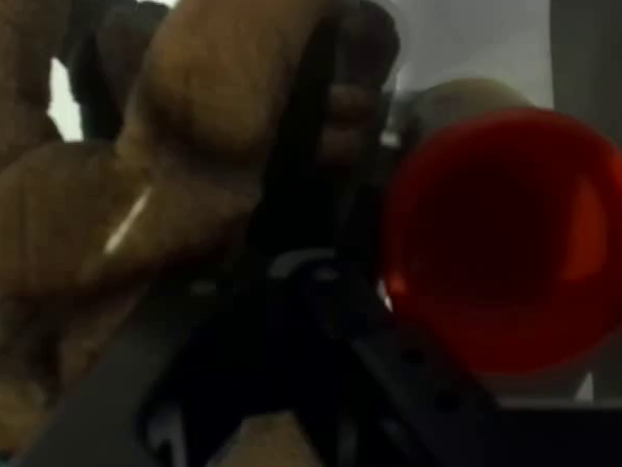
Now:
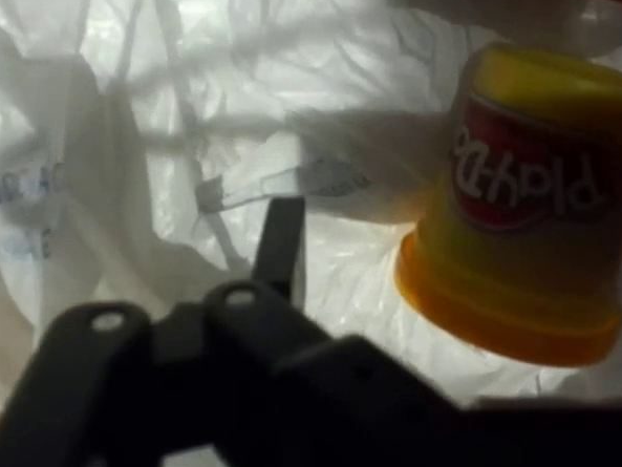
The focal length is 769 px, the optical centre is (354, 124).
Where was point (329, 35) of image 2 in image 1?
out of view
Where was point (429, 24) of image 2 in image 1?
out of view
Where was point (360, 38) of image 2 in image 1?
out of view
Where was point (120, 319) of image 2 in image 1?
on the gripper
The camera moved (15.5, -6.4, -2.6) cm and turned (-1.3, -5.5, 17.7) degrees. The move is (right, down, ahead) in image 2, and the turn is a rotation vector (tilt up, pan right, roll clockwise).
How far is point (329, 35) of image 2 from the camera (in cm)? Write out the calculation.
In image 1: out of view, so can't triangulate
Estimated depth: about 17.5 cm
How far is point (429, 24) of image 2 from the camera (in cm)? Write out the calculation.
In image 1: out of view, so can't triangulate
Estimated depth: about 17.4 cm
